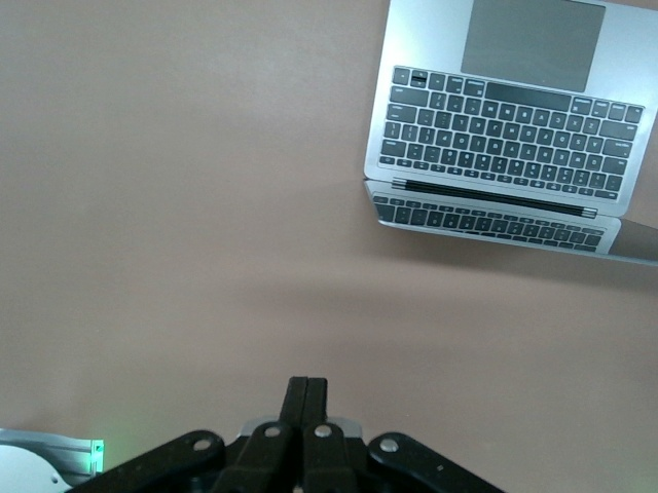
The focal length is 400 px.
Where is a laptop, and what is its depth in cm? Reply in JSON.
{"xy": [517, 105], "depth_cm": 42.1}
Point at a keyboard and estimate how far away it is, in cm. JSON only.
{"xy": [531, 139], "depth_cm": 42.8}
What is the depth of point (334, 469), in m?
0.095
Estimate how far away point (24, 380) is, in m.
0.493
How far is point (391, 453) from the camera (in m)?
0.105
